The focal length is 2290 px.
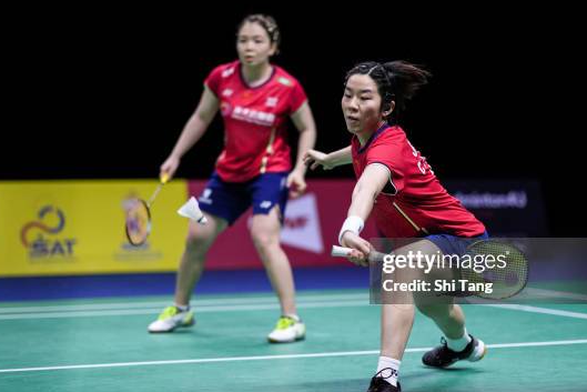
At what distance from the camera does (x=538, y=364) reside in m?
11.4

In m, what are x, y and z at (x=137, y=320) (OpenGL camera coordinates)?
(-1.04, -0.83, -15.28)

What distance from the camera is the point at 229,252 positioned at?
22.6 meters

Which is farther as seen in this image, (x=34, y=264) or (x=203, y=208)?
(x=34, y=264)

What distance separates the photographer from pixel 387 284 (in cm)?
936

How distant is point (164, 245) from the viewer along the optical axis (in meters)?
22.0

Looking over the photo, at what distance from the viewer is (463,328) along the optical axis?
10870mm

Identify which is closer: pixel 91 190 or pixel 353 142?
pixel 353 142

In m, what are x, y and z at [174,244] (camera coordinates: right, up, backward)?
(-1.14, -0.47, -22.04)

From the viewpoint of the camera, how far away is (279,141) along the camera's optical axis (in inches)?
549

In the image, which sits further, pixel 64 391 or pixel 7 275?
pixel 7 275

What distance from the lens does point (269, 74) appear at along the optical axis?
13.9m

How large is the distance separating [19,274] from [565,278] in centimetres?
494

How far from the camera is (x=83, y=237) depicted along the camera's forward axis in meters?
21.4

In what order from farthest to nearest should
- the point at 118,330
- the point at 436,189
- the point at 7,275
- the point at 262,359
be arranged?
the point at 7,275 → the point at 118,330 → the point at 262,359 → the point at 436,189

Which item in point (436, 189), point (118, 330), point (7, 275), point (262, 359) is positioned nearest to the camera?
point (436, 189)

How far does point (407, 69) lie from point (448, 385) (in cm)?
147

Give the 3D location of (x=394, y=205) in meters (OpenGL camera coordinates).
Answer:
(0.43, -0.04, -9.80)

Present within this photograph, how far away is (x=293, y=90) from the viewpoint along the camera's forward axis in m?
13.9

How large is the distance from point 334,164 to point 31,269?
1063 centimetres

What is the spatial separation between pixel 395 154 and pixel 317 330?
16.8 ft

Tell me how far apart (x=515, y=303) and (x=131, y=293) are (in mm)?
3623

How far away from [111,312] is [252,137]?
282 cm
